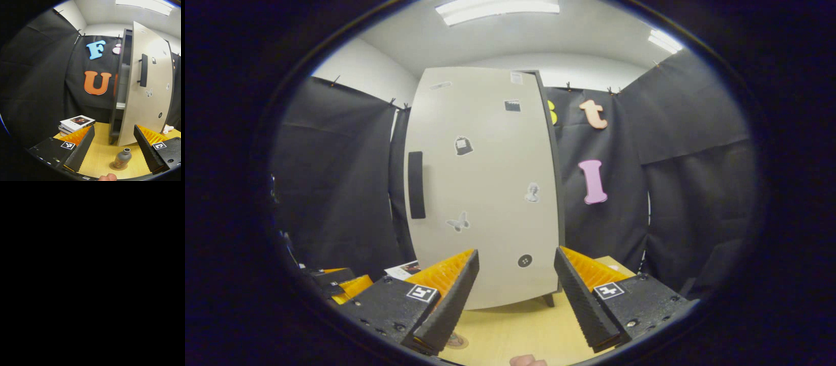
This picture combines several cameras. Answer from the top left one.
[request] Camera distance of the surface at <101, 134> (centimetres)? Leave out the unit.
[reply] 55.8
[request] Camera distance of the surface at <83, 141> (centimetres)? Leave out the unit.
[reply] 9.1
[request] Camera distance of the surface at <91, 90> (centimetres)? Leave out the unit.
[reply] 86.8
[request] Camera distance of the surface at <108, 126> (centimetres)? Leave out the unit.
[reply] 69.9
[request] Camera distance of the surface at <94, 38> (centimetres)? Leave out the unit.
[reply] 100.4
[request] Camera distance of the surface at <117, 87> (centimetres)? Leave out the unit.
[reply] 39.1
